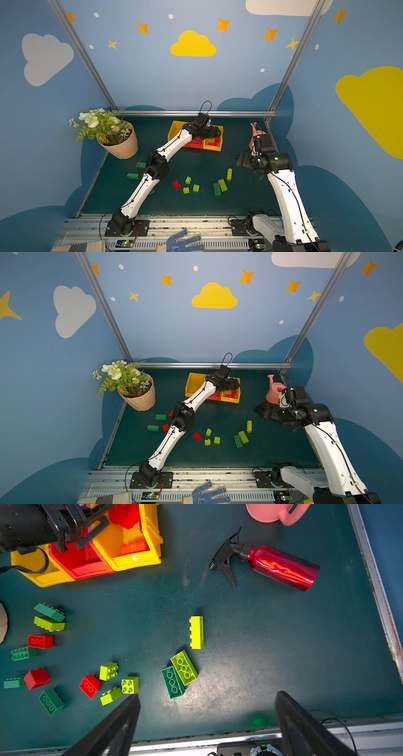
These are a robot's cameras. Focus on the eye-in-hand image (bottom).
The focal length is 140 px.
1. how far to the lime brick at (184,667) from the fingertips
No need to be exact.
Distance is 23 centimetres.
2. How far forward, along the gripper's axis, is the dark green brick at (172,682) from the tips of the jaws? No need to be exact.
17 centimetres along the approach axis.
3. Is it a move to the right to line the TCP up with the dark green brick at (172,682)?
no
